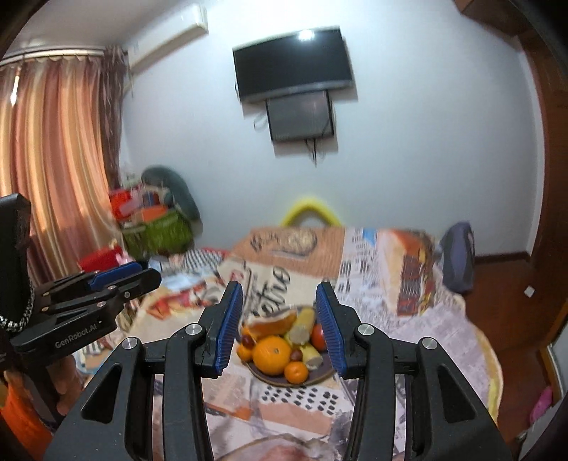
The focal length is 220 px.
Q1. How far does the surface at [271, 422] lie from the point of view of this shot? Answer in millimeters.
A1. 230 mm

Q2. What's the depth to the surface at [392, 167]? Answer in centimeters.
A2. 120.7 cm

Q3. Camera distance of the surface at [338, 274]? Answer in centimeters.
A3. 59.2 cm

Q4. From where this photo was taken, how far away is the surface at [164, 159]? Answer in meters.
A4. 1.624 m

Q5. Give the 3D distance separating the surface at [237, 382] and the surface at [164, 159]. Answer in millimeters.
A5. 1831 mm

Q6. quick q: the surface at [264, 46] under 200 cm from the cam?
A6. Yes

